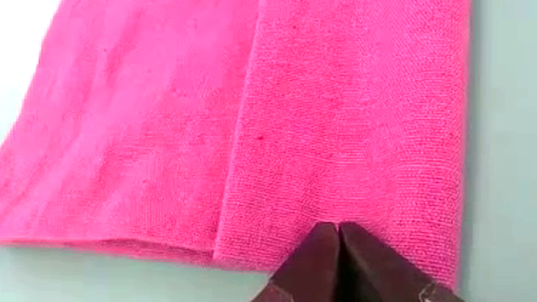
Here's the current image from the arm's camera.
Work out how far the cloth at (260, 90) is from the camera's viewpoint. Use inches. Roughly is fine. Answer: 5 inches, roughly.
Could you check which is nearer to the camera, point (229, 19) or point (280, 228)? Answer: It looks like point (280, 228) is nearer.
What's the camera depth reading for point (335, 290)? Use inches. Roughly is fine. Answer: 3 inches.
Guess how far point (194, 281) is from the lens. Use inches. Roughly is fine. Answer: I'd estimate 5 inches.
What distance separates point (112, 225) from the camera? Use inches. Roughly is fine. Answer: About 6 inches.
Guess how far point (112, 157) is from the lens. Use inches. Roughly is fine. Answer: It's roughly 6 inches from the lens.
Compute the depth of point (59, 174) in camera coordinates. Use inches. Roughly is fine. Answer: Close to 7 inches.
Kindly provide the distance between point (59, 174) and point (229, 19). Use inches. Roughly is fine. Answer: Estimated: 3 inches.
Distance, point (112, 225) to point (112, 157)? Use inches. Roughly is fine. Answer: That's roughly 1 inch.
